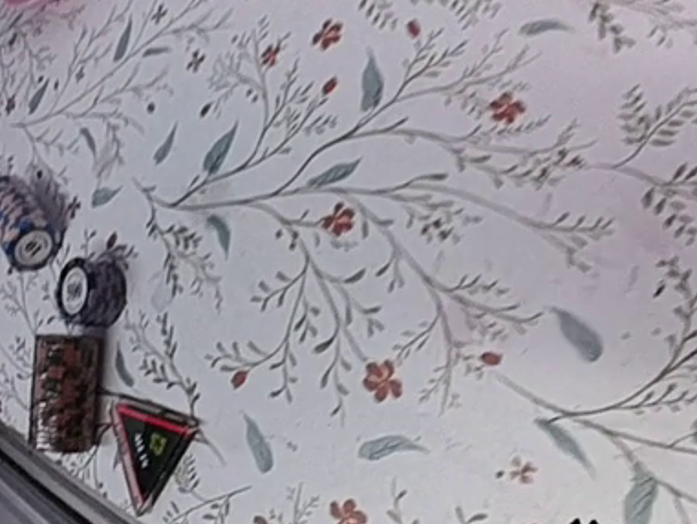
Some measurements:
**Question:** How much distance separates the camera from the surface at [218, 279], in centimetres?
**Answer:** Along the camera's viewing axis, the surface at [218, 279] is 31.1 centimetres out.

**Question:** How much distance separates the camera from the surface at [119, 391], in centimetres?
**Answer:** Along the camera's viewing axis, the surface at [119, 391] is 34.1 centimetres out.

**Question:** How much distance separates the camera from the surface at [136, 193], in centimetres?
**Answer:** Along the camera's viewing axis, the surface at [136, 193] is 35.6 centimetres out.

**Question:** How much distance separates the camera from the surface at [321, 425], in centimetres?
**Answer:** Along the camera's viewing axis, the surface at [321, 425] is 26.8 centimetres out.

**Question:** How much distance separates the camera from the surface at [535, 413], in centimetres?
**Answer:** Along the camera's viewing axis, the surface at [535, 413] is 22.1 centimetres out.

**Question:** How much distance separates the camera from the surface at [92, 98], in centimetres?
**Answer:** Along the camera's viewing axis, the surface at [92, 98] is 40.0 centimetres out.

